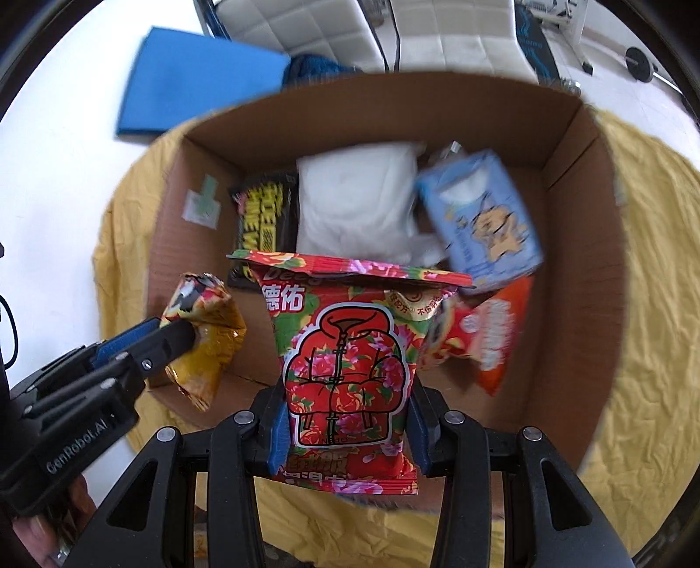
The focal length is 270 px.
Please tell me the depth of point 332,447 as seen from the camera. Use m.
approx. 0.096 m
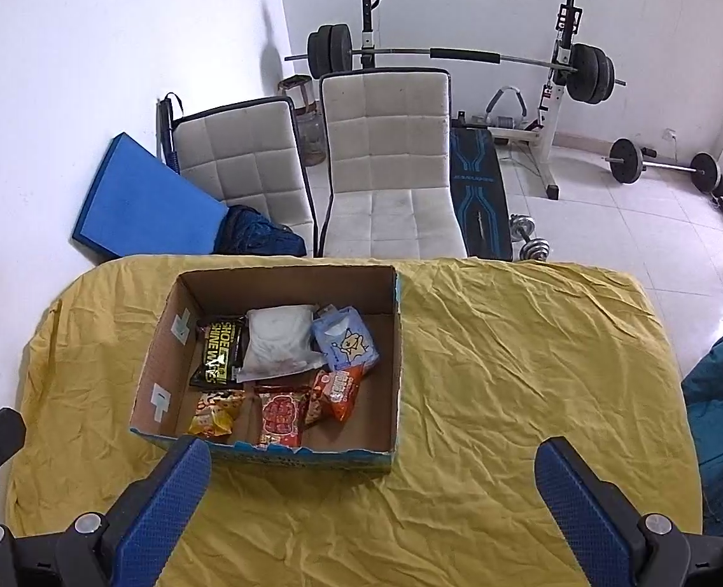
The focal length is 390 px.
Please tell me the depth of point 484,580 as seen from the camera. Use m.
approx. 0.367 m
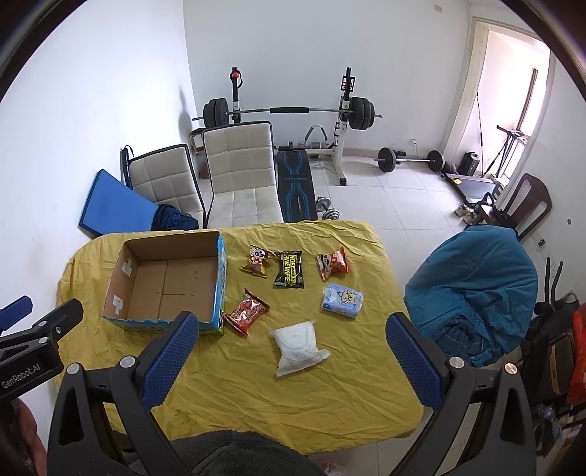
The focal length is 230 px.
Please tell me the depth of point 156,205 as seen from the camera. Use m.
approx. 1.092 m
